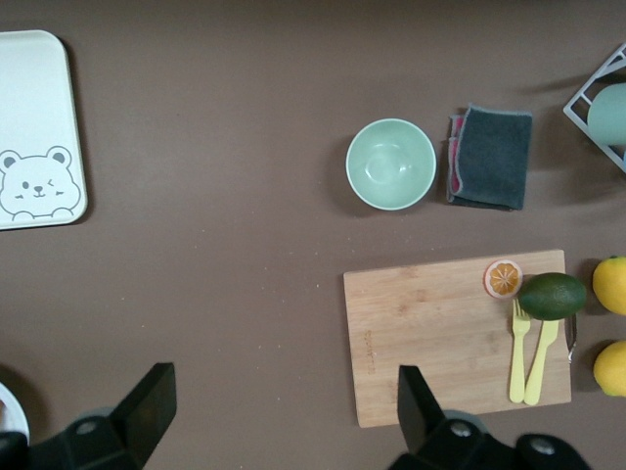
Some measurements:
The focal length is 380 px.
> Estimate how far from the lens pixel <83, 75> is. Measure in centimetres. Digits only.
53.7
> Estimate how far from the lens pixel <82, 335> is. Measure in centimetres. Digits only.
56.4
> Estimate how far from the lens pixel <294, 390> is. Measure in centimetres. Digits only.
57.7
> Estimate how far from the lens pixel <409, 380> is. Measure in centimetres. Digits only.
13.4
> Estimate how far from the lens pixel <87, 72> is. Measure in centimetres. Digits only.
53.7
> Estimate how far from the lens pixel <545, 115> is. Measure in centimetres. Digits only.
55.4
